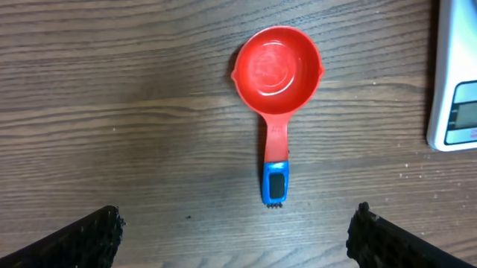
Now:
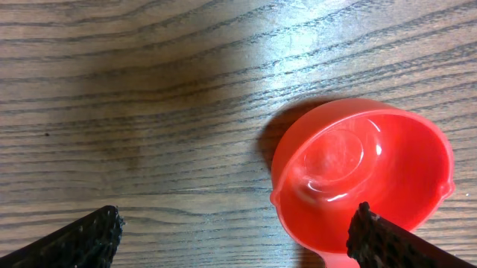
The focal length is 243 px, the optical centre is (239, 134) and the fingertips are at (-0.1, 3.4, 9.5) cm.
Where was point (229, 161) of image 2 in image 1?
[213, 75]
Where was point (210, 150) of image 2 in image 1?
[201, 68]
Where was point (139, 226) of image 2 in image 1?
[160, 119]
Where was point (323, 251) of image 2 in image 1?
[265, 113]
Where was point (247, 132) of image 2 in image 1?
[222, 57]
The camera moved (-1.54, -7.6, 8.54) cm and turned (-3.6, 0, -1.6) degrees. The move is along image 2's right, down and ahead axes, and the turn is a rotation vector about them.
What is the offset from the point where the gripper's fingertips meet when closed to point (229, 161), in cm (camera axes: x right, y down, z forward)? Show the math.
Same point in image 1: (213, 75)
Lens distortion: small
Without the rotation = (213, 75) rotated by (3.6, 0, 1.6) degrees = (214, 58)
Shift in y = 58 - 161 = -103 px
Pixels from centre = 58 - 134 = -76 px
Depth = (focal length · move down - pixels from centre · move ahead) / shift = (243 · (-7.6) - (-76) · 8.54) / (-103) = (-1846.8 - (-649.04)) / (-103) = -1197.76 / (-103) = 11.6 cm
Right of the camera = (x - centre x) · depth / focal length = (229 - 239) · 11.6 / 243 = -0.5 cm
Down from the camera = (y - centre y) · depth / focal length = (161 - 134) · 11.6 / 243 = 1.3 cm
Offset = (right, down, depth) - fingertips = (-0.5, 1.3, 11.6) - (-0.1, 3.4, 9.5) = (-0.4, -2.1, 2.1) cm
Is that point where the fingertips would close? no
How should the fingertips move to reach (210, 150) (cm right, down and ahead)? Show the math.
Same point in image 1: (201, 68)
Lens distortion: small
Without the rotation = (201, 68) rotated by (3.6, 0, 1.6) degrees = (202, 50)
Shift in y = 50 - 150 = -100 px
Pixels from centre = 50 - 134 = -84 px
Depth = (focal length · move down - pixels from centre · move ahead) / shift = (243 · (-7.6) - (-84) · 8.54) / (-100) = (-1846.8 - (-717.36)) / (-100) = -1129.44 / (-100) = 11.3 cm
Right of the camera = (x - centre x) · depth / focal length = (210 - 239) · 11.3 / 243 = -1.3 cm
Down from the camera = (y - centre y) · depth / focal length = (150 - 134) · 11.3 / 243 = 0.7 cm
Offset = (right, down, depth) - fingertips = (-1.3, 0.7, 11.3) - (-0.1, 3.4, 9.5) = (-1.2, -2.7, 1.8) cm
Is that point where the fingertips would close? no
